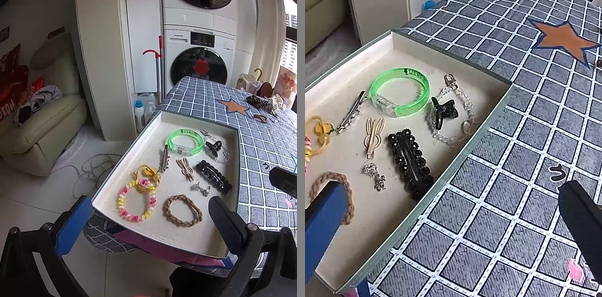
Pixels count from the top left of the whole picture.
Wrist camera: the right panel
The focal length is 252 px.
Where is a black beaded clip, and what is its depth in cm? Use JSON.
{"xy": [410, 162], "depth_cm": 25.5}
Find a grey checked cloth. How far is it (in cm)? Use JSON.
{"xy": [560, 119], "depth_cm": 30.7}
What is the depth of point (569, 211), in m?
0.084
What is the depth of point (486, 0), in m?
0.499
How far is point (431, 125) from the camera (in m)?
0.289
